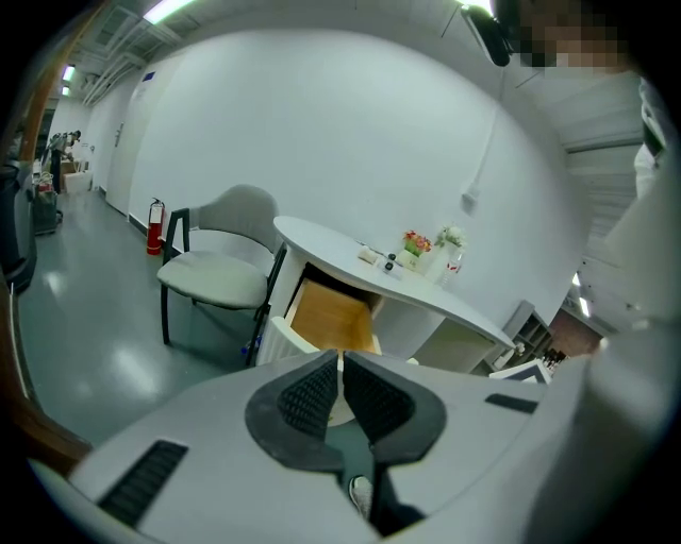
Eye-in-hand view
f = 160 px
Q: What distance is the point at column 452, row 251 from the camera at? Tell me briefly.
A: The point at column 452, row 251 sits about 76.1 centimetres away.
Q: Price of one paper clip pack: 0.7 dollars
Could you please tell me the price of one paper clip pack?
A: One paper clip pack costs 0.7 dollars.
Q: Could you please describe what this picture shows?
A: This is a wide-angle view from a gripper in an indoor room, showing a chair beside a white desk with an open drawer and flowers on top, against a plain wall.
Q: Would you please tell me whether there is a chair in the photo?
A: Yes, there is.
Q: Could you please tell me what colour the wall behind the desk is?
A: The wall behind the desk is white.
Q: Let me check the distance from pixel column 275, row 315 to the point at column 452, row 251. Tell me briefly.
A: It's about 91.5 centimetres.
